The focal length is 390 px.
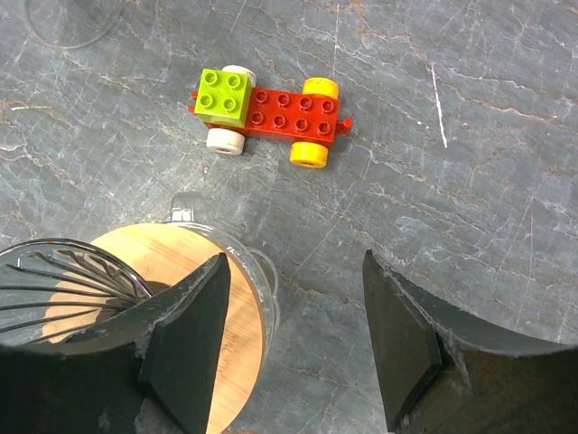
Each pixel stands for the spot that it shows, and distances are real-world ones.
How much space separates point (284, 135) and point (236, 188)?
0.06 metres

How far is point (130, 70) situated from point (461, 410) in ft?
1.11

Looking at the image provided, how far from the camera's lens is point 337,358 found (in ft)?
0.94

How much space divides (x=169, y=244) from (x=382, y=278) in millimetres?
123

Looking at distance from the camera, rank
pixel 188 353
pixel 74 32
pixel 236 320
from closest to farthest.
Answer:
1. pixel 188 353
2. pixel 236 320
3. pixel 74 32

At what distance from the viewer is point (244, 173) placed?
30.6cm

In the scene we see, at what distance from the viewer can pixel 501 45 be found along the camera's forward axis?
0.30 metres

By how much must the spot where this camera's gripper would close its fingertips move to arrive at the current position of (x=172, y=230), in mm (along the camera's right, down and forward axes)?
(-62, -11, 52)

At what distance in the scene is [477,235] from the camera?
289 millimetres

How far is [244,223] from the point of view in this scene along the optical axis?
0.992ft

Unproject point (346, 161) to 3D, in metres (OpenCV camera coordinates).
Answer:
(0.045, -0.043, 0.301)

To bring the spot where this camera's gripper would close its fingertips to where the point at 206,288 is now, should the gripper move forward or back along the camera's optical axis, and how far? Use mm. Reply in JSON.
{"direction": "back", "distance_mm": 38}

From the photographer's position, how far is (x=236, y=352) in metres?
0.20

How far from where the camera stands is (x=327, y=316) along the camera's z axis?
0.29m

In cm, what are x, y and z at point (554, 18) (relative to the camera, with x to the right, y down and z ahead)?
(21.0, -15.7, 30.1)

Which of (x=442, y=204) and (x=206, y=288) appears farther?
(x=442, y=204)

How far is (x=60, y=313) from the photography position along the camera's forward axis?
173mm

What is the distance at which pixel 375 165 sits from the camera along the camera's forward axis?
0.982ft

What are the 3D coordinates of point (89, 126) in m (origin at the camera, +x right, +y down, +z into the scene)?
(-0.161, -0.073, 0.319)

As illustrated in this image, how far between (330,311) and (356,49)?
206mm

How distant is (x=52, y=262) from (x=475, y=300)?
27.0 centimetres

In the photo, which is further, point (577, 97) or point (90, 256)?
point (577, 97)

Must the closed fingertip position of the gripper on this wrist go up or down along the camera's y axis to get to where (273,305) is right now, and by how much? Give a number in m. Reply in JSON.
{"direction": "down", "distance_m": 0.048}

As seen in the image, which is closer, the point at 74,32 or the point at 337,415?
the point at 337,415

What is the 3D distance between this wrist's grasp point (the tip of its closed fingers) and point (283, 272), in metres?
0.15

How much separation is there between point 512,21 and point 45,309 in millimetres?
368

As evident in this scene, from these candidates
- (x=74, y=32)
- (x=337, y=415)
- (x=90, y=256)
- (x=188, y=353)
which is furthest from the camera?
(x=74, y=32)
